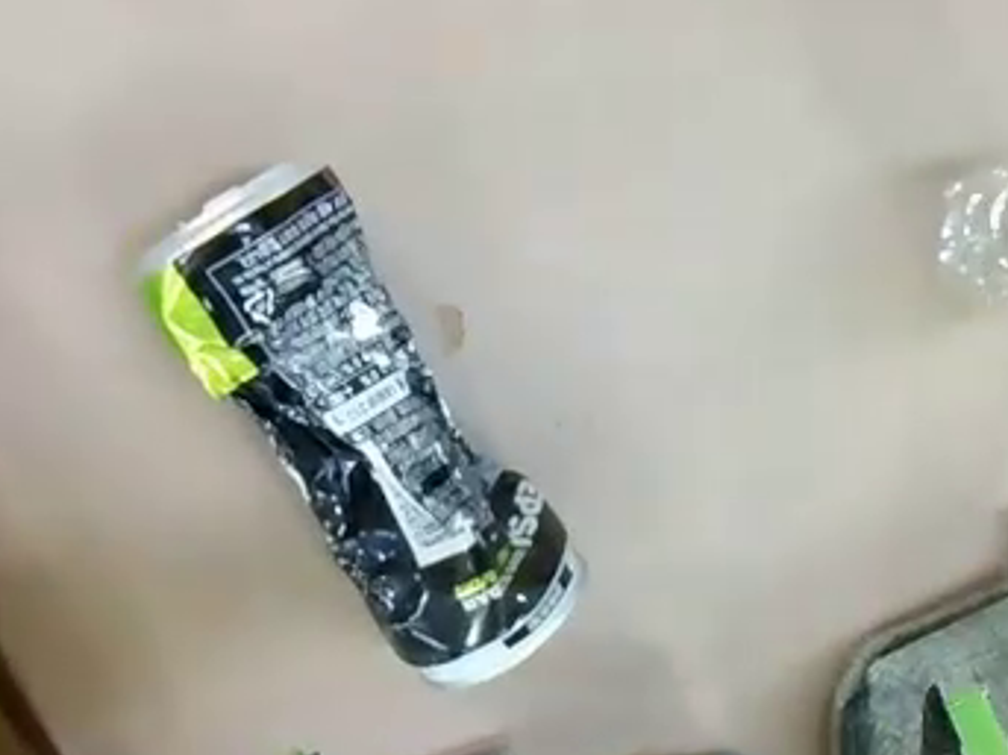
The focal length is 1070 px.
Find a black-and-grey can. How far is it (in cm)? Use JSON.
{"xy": [268, 298], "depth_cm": 23.1}
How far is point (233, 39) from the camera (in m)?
0.26
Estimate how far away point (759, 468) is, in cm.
33.4
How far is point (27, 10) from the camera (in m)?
0.24
